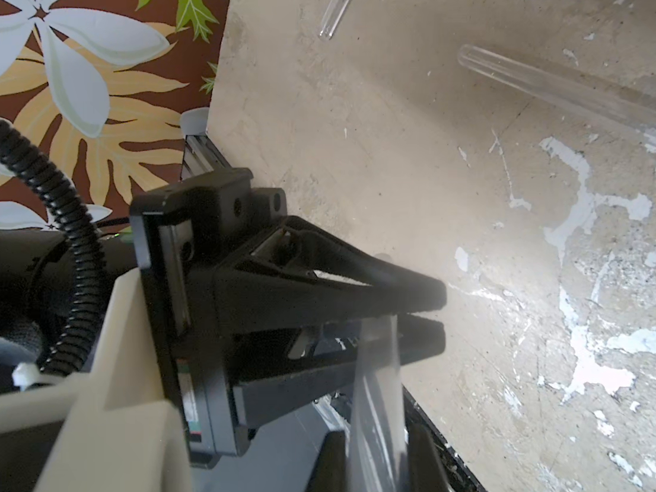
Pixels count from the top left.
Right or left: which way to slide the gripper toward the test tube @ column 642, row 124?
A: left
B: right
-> B
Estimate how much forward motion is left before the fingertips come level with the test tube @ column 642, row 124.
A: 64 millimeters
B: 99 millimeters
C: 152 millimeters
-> C
